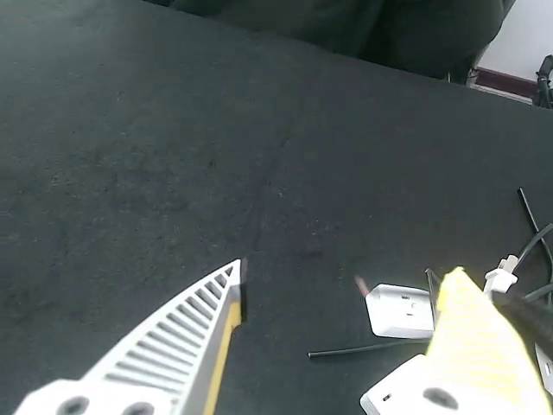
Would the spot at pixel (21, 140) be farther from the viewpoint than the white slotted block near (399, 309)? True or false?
true

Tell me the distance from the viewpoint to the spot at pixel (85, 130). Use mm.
Roughly 332 millimeters from the viewpoint.

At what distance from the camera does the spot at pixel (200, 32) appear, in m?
Maybe 0.417 meters.

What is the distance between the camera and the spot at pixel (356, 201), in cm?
Looks like 31.7 centimeters.

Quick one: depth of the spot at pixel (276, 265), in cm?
I'd estimate 28.1 centimeters.

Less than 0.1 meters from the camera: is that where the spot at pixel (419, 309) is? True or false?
false

